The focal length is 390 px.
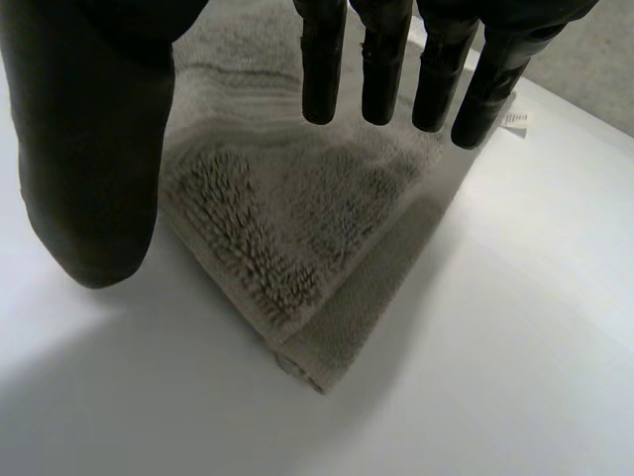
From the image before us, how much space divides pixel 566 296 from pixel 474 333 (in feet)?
0.331

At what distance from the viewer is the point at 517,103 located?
50.9 cm

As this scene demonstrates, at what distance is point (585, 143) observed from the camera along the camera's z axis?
487 millimetres

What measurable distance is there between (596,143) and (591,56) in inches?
5.81

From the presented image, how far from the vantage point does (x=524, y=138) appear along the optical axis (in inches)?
17.47

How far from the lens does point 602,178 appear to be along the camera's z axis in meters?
0.437

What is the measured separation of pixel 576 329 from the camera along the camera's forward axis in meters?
0.288

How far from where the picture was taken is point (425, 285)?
0.275m

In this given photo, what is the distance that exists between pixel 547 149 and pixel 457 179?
17.2 cm

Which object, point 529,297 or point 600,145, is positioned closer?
point 529,297

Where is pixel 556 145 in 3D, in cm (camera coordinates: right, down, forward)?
(28.7, -10.6, 45.8)

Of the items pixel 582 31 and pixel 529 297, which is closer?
pixel 529 297

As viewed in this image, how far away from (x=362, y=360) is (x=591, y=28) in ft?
1.944

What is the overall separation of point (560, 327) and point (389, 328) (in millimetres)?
138

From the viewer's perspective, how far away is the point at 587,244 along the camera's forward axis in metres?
0.350

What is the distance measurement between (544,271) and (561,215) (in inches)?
3.30

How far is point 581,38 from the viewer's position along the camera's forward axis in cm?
54.8

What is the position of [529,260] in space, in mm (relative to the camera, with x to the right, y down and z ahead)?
(176, 21, 316)

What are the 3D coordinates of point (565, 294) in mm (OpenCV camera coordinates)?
(199, 47, 306)

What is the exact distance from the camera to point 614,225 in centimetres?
38.1
